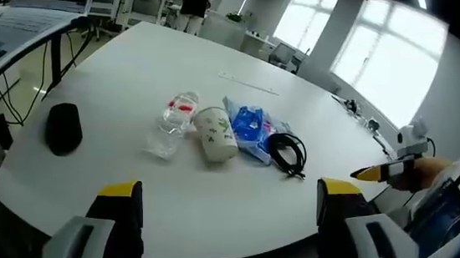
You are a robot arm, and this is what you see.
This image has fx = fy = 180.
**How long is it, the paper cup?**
0.096 m.

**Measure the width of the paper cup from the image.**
0.053 m.

